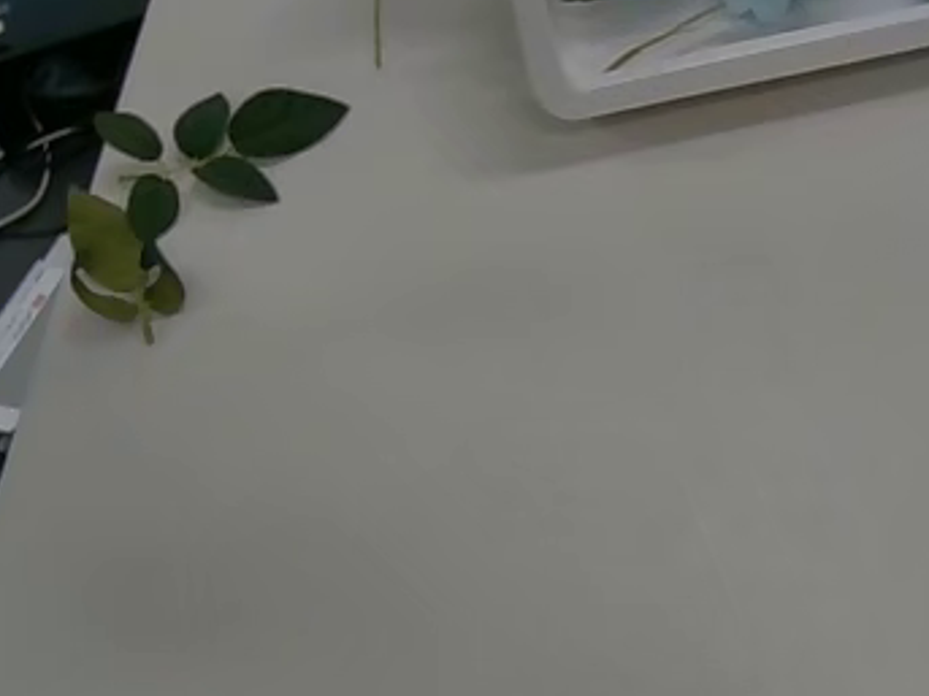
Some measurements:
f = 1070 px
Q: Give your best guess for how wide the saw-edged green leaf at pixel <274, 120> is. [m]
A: 0.065 m
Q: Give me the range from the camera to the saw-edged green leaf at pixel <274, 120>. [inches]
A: 26.2 in
